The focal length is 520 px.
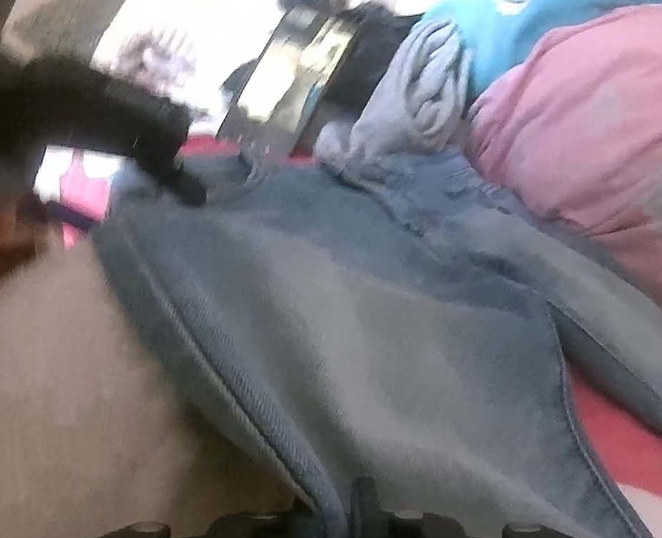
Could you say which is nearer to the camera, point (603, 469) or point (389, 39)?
point (603, 469)

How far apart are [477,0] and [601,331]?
17.95 inches

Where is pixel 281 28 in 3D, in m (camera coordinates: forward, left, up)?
(0.471, 0.047, 0.233)

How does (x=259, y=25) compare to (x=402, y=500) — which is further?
(x=259, y=25)

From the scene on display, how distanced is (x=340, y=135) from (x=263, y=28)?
5.38 inches

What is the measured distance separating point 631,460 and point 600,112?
11.55 inches

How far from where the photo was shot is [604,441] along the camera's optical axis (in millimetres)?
212

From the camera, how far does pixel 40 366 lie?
6.15 inches

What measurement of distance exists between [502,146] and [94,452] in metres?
0.46

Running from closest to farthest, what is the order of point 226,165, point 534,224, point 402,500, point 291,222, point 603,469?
point 402,500 < point 603,469 < point 291,222 < point 226,165 < point 534,224

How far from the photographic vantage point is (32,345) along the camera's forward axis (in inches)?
6.32

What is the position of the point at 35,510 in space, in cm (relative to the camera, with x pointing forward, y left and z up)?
(13.0, 9.1, -6.9)

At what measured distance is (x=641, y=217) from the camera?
1.177 feet

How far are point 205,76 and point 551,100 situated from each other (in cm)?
34.0

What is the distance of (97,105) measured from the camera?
20.2cm

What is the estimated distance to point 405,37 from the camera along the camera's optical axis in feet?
1.75

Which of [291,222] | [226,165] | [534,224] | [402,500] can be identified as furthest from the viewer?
[534,224]

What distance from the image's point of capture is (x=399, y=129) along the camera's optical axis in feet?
1.49

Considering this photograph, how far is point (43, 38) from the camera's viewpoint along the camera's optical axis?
628mm

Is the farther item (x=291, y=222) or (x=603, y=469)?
(x=291, y=222)

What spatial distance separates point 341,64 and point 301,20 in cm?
6.2

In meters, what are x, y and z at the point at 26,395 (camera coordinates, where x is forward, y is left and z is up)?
(0.148, 0.099, -0.037)

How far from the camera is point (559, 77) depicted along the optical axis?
41.1 cm
